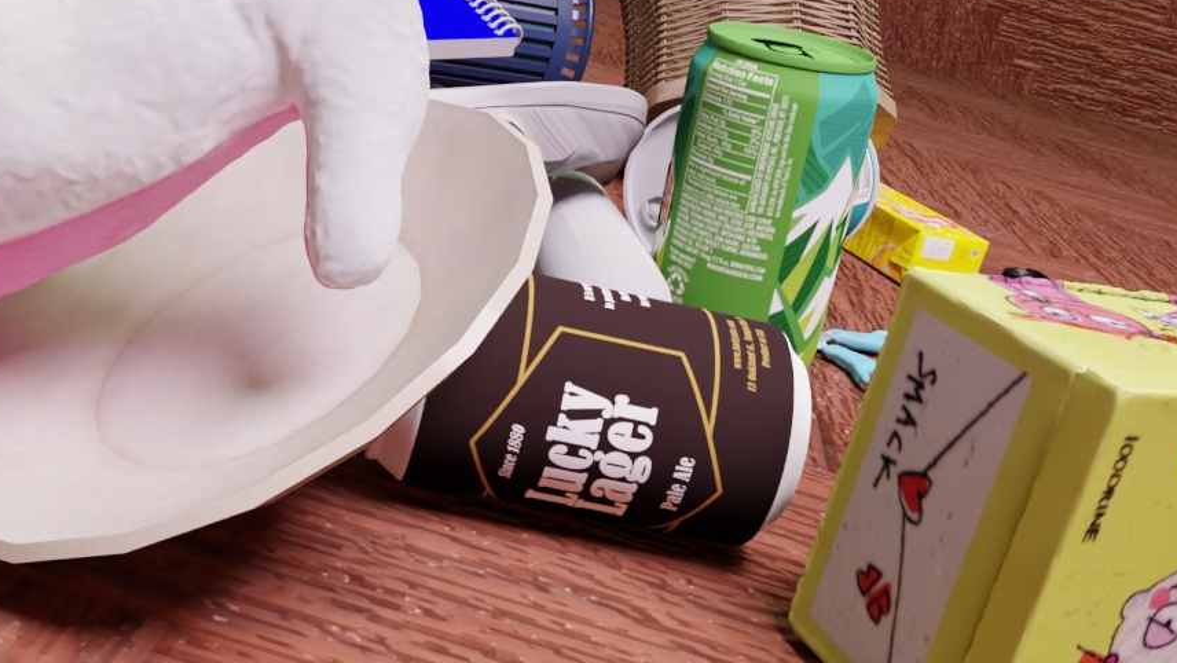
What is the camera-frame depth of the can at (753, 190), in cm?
56.4
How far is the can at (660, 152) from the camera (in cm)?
72.4
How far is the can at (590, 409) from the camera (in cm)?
39.9
